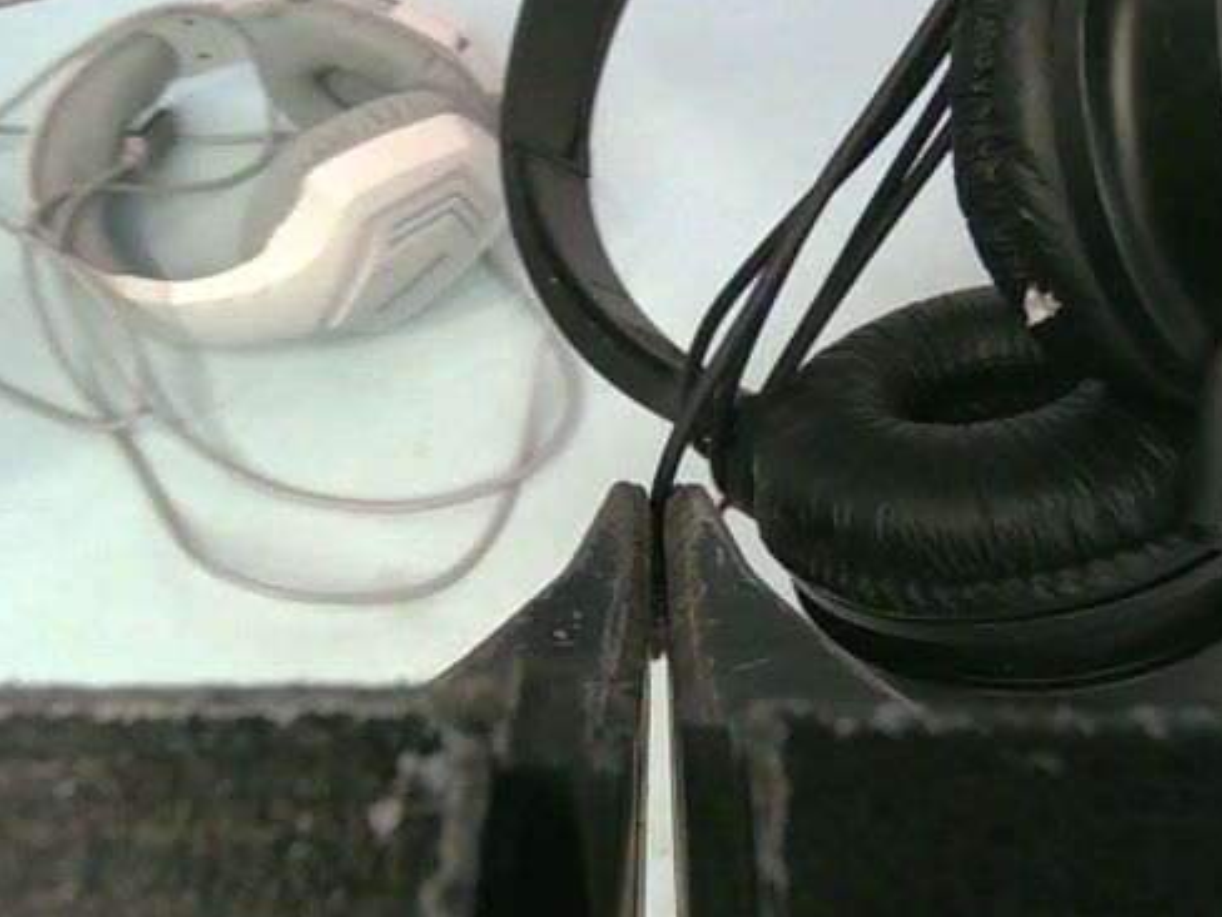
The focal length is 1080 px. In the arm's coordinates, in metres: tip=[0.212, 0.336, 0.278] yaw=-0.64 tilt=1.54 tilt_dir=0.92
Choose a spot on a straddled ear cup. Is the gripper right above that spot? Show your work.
Straddled ear cup: pixel (391, 113)
Where the gripper would land: (518, 913)
Gap right in the image ≈ -0.079 m
Gap up in the image ≈ 0.267 m
Image right, in the arm's axes = (cos(yaw), sin(yaw)) = (cos(-0.64), sin(-0.64)) = (0.802, -0.597)
Image up, in the arm's axes = (-sin(yaw), cos(yaw)) = (0.597, 0.802)
Move = gap right · image right + gap up · image up = -0.079 · (0.802, -0.597) + 0.267 · (0.597, 0.802) = (0.096, 0.261) m
Target = tip + move = (0.212, 0.336) + (0.096, 0.261) = (0.308, 0.597) m
Length of the move = √(0.096² + 0.261²) = 0.278 m
Lined up (within 0.02 m)? 0.278 ≥ 0.02, so no
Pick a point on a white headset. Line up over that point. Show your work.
White headset: pixel (376, 204)
Where the gripper would land: (518, 913)
Gap right in the image ≈ -0.079 m
Gap up in the image ≈ 0.229 m
Image right, in the arm's axes = (cos(yaw), sin(yaw)) = (cos(-0.64), sin(-0.64)) = (0.802, -0.597)
Image up, in the arm's axes = (-sin(yaw), cos(yaw)) = (0.597, 0.802)
Move = gap right · image right + gap up · image up = -0.079 · (0.802, -0.597) + 0.229 · (0.597, 0.802) = (0.073, 0.231) m
Target = tip + move = (0.212, 0.336) + (0.073, 0.231) = (0.285, 0.567) m
Length of the move = √(0.073² + 0.231²) = 0.242 m
Lined up to begin with (within 0.02 m)? 0.242 ≥ 0.02, so no
